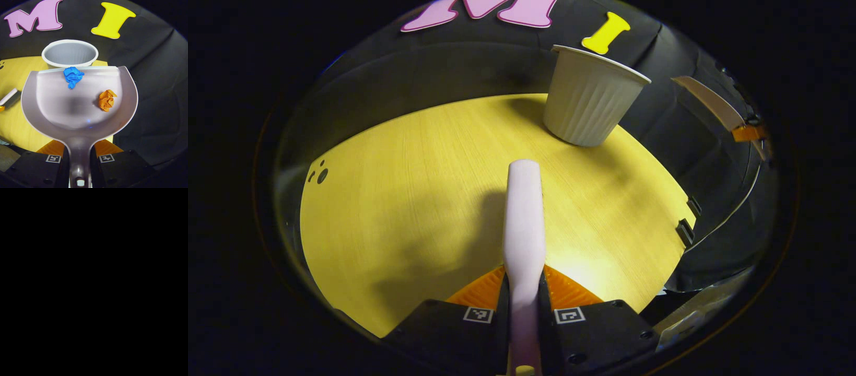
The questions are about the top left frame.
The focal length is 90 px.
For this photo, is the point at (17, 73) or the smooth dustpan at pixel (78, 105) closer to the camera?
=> That would be the smooth dustpan at pixel (78, 105).
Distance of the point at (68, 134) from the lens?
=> The camera is 12.2 cm from the point at (68, 134).
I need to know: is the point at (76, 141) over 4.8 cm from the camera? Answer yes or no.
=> yes
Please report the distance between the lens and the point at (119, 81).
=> About 18.6 cm.
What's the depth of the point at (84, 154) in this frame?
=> I'd estimate 8.2 cm.
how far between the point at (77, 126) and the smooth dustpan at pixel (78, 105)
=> About 4.7 cm.
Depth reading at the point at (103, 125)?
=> Roughly 14.9 cm.
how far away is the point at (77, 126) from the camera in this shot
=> Its depth is about 14.7 cm.
